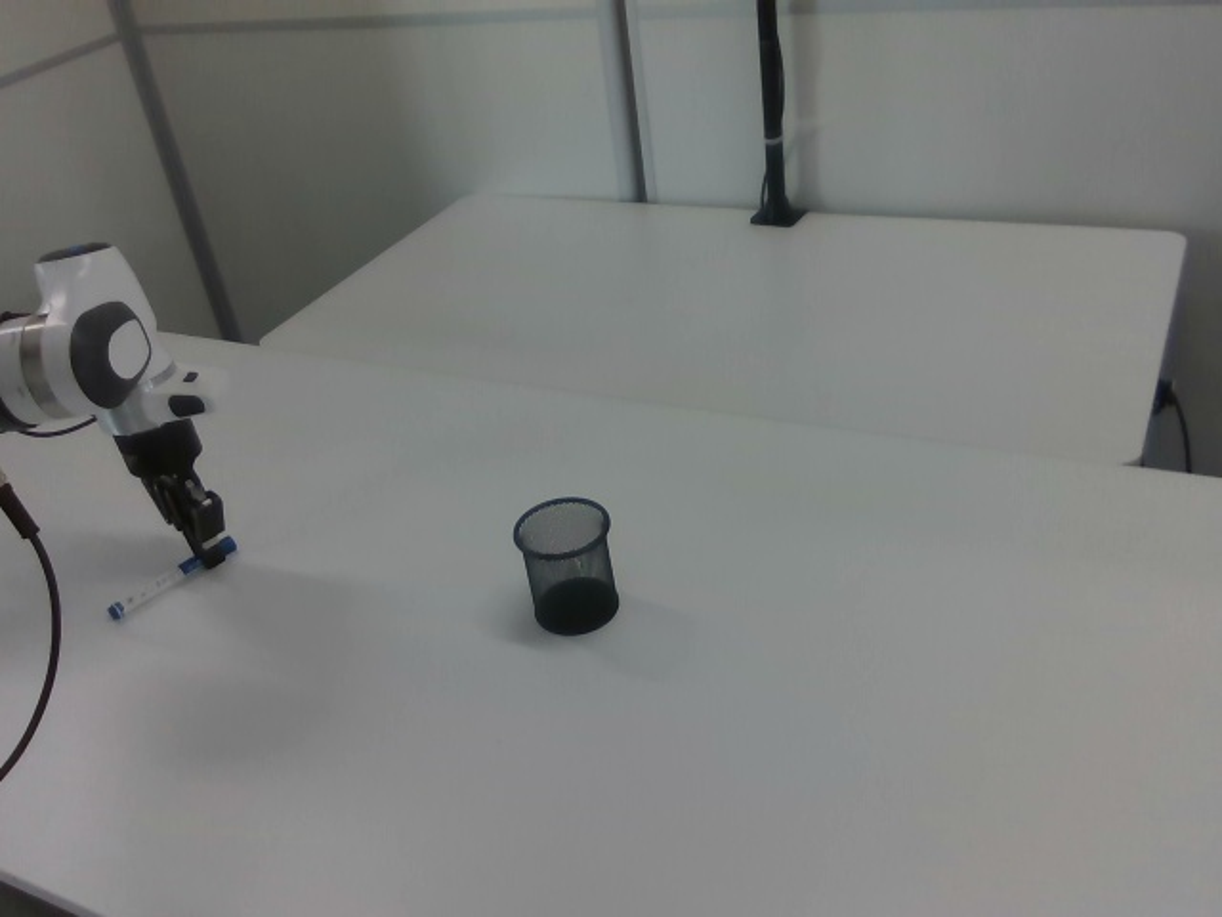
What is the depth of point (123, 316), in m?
1.056
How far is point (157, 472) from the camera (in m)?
1.168
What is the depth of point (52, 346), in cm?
100.3
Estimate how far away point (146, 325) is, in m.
1.117
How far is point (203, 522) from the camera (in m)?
1.188
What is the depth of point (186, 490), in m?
1.181
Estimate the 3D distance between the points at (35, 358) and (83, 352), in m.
0.040
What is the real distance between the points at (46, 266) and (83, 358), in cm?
11.8
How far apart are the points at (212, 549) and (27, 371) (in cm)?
30.2
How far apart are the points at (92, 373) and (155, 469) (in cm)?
17.4
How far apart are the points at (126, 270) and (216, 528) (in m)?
0.281
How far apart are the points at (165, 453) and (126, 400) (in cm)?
6.9
